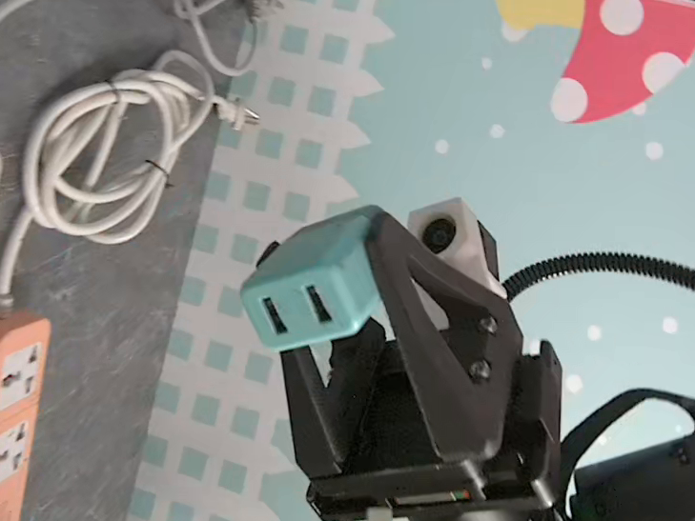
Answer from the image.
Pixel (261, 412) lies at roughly 75.5 cm from the camera.
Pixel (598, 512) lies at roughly 28.0 cm from the camera.
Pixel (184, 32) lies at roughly 56.6 cm from the camera.
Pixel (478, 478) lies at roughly 22.4 cm from the camera.
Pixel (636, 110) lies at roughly 69.2 cm from the camera.
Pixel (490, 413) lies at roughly 22.2 cm from the camera.
